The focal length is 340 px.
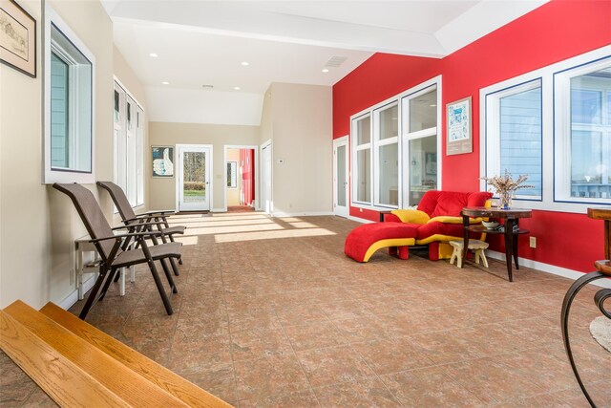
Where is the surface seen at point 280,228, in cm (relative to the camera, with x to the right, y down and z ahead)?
(-55, 54, 736)

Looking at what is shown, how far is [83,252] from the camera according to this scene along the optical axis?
309 centimetres

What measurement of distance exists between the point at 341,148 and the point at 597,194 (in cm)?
663

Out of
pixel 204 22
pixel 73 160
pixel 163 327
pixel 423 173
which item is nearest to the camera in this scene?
pixel 163 327

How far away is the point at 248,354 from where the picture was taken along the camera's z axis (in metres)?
2.00

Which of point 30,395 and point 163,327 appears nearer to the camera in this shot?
point 30,395

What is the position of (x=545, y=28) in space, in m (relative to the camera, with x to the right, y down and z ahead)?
(2.65, -1.94, 3.74)

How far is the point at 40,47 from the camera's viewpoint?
7.66 feet

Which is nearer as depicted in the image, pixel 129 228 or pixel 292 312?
pixel 292 312

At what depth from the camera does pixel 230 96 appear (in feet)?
35.1

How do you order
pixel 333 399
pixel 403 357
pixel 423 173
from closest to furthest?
pixel 333 399
pixel 403 357
pixel 423 173

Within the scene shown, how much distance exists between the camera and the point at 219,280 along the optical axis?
11.6 feet

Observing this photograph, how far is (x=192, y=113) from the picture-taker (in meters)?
11.0

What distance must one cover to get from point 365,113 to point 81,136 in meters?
6.00

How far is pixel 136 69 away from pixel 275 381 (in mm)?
8719

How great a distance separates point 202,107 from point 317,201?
4.83 m

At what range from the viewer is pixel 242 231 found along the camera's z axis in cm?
698

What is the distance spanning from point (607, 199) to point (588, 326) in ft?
5.21

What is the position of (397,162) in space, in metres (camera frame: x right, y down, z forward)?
(1.85, -0.82, 6.79)

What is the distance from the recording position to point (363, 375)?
70.0 inches

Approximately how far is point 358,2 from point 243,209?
29.3ft

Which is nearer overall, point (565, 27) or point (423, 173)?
point (565, 27)

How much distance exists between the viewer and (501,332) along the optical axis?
2.27 m
